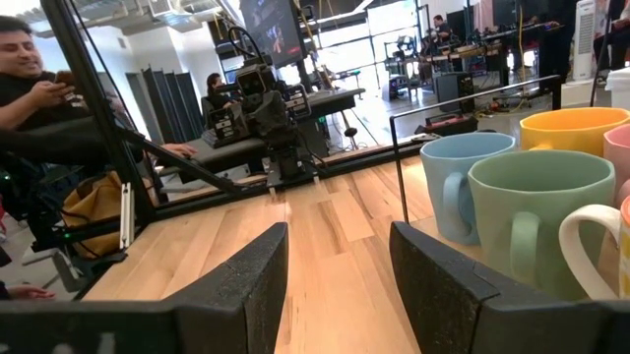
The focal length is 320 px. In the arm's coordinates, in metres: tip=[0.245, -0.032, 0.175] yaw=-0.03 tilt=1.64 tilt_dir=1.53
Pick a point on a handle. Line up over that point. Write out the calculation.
Handle: pixel (526, 221)
Going straight down, the gripper lands: below the picture
Offset right in the picture ≈ 0.116 m
Offset up in the picture ≈ 0.089 m
Picture right, in the arm's axes = (cos(yaw), sin(yaw)) = (cos(-0.03), sin(-0.03)) = (1.000, -0.030)
Picture up, in the arm's axes = (-sin(yaw), cos(yaw)) = (0.030, 1.000)
Move = offset right × picture right + offset up × picture up = 0.116 × (1.000, -0.030) + 0.089 × (0.030, 1.000) = (0.119, 0.086) m
Goal = tip + move = (0.245, -0.032) + (0.119, 0.086) = (0.364, 0.054) m
Distance to move = √(0.119² + 0.086²) = 0.147 m
Lined up before the move (within 0.02 m)? 0.147 ≥ 0.02, so no
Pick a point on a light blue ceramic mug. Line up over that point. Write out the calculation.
Light blue ceramic mug: pixel (449, 171)
Going straight down, the gripper lands: below the picture
Offset right in the picture ≈ 0.107 m
Offset up in the picture ≈ 0.188 m
Picture right, in the arm's axes = (cos(yaw), sin(yaw)) = (cos(-0.03), sin(-0.03)) = (1.000, -0.030)
Picture up, in the arm's axes = (-sin(yaw), cos(yaw)) = (0.030, 1.000)
Move = offset right × picture right + offset up × picture up = 0.107 × (1.000, -0.030) + 0.188 × (0.030, 1.000) = (0.113, 0.185) m
Goal = tip + move = (0.245, -0.032) + (0.113, 0.185) = (0.358, 0.153) m
Distance to move = √(0.113² + 0.185²) = 0.217 m
Lined up before the move (within 0.02 m)? 0.217 ≥ 0.02, so no
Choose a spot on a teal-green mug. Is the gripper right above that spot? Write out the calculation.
Teal-green mug: pixel (536, 205)
Going straight down, the gripper lands: below the picture
Offset right in the picture ≈ 0.125 m
Offset up in the picture ≈ 0.092 m
Picture right, in the arm's axes = (cos(yaw), sin(yaw)) = (cos(-0.03), sin(-0.03)) = (1.000, -0.030)
Picture up, in the arm's axes = (-sin(yaw), cos(yaw)) = (0.030, 1.000)
Move = offset right × picture right + offset up × picture up = 0.125 × (1.000, -0.030) + 0.092 × (0.030, 1.000) = (0.128, 0.088) m
Goal = tip + move = (0.245, -0.032) + (0.128, 0.088) = (0.373, 0.056) m
Distance to move = √(0.128² + 0.088²) = 0.155 m
Lined up (within 0.02 m)? 0.155 ≥ 0.02, so no
